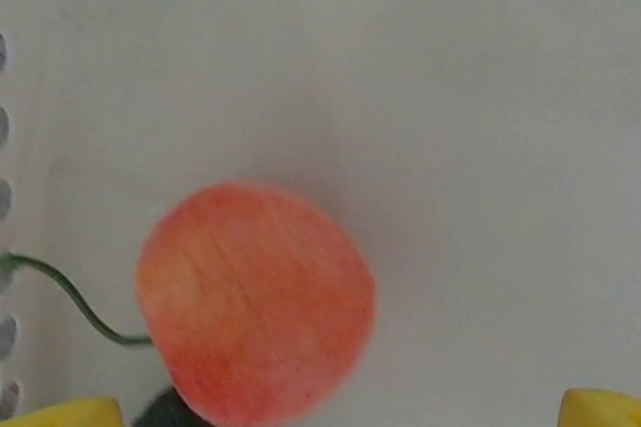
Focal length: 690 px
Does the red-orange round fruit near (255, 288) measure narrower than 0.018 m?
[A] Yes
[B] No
[B]
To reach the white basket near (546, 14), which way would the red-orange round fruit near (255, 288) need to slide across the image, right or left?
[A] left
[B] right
[B]
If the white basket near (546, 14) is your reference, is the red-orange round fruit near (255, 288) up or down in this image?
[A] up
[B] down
[B]
